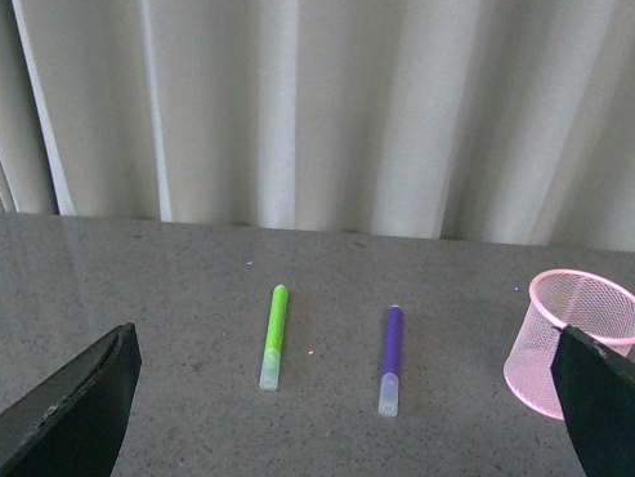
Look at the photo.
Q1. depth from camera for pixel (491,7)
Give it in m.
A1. Pixel (491,7) sits about 0.540 meters away.

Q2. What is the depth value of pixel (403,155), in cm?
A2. Its depth is about 62.8 centimeters.

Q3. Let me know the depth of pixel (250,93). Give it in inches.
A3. It's roughly 24.0 inches from the lens.

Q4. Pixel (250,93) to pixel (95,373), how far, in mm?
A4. It comes to 565 millimeters.

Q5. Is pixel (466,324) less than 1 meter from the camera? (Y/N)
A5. Y.

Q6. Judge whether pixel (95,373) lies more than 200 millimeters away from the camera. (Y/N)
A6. N.

